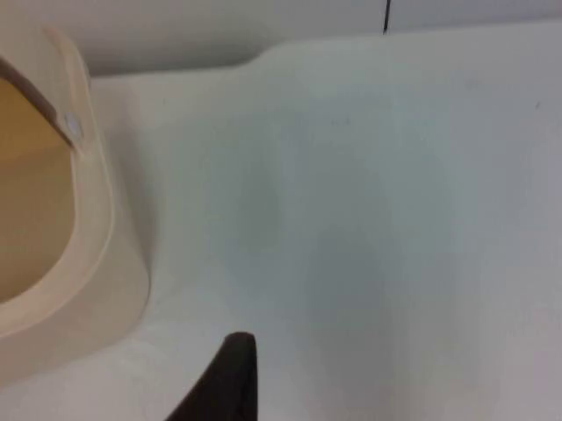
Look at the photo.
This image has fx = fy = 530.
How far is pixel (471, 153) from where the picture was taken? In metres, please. It's 0.480 metres away.
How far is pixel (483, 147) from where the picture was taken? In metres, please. It's 0.481 metres away.
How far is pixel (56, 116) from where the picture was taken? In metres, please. It's 0.328 metres away.
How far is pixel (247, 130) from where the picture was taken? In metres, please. It's 0.513 metres away.
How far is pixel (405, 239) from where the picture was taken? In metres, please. It's 0.447 metres away.
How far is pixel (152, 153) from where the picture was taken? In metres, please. It's 0.509 metres away.
